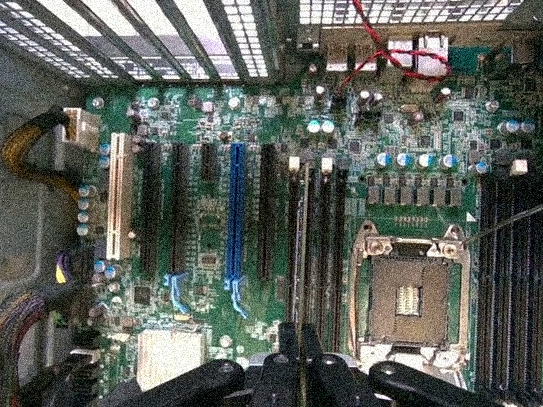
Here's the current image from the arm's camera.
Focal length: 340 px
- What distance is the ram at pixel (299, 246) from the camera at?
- 22.3 cm.
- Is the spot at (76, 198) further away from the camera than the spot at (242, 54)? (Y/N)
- Y.
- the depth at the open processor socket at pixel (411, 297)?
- 22.0 cm.
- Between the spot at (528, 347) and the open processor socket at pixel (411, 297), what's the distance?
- 7.8 cm.
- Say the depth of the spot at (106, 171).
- 23.6 cm.
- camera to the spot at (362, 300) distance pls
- 22.3 cm.
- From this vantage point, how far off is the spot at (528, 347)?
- 21.1 cm.
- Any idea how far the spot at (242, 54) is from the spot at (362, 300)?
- 17.1 cm.
